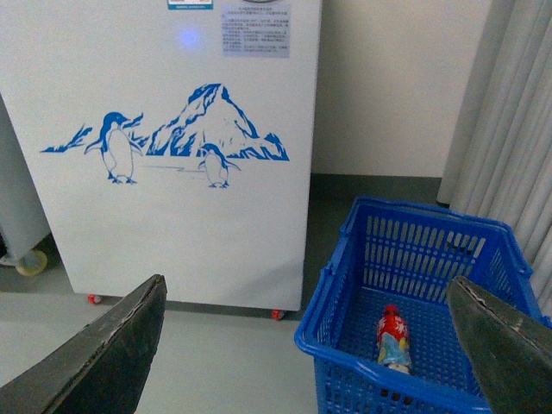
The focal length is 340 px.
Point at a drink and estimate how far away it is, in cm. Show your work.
Location: (394, 339)
Edge pixels: (377, 339), (408, 339)
Apparent size = 408 − 377 = 31 px
True size ≈ 5.8 cm
Distance from the camera = focal length × true size ÷ apparent size = 340 × 5.8 ÷ 31 = 63.6 cm
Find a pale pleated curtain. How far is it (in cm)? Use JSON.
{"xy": [509, 129], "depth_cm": 78.8}
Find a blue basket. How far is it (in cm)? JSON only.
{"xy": [405, 250], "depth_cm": 77.2}
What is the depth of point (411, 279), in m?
0.80
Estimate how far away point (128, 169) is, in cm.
61.4
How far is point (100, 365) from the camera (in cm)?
6.9
